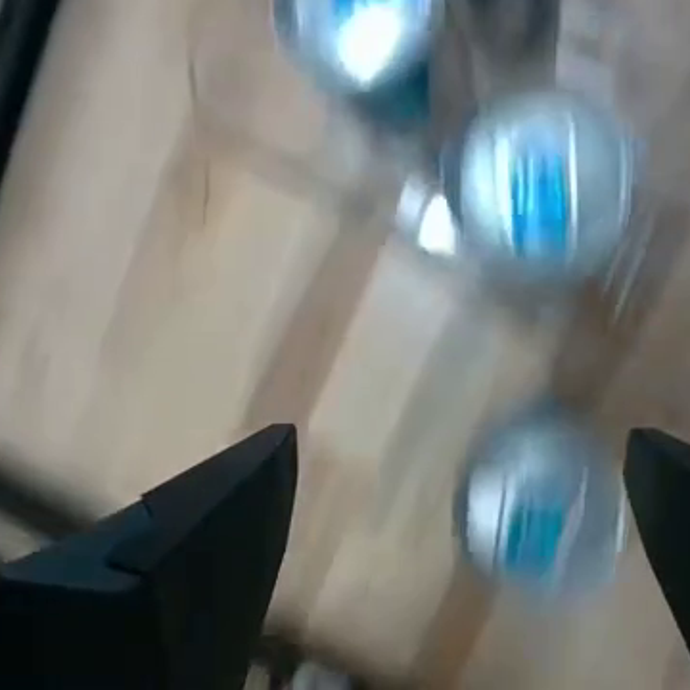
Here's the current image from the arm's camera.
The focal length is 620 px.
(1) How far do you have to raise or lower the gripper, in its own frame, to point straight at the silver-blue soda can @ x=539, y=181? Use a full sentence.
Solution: Measured in the wrist cam image, the silver-blue soda can @ x=539, y=181's vertical distance from the end effector's aim line is 42 mm up.
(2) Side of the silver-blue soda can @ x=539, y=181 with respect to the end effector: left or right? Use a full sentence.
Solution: With respect to the fingers, the silver-blue soda can @ x=539, y=181 is located on the right.
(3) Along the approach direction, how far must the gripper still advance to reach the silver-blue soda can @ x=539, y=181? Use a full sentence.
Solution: The remaining forward travel before the fingers are even with the silver-blue soda can @ x=539, y=181 is 74 mm.
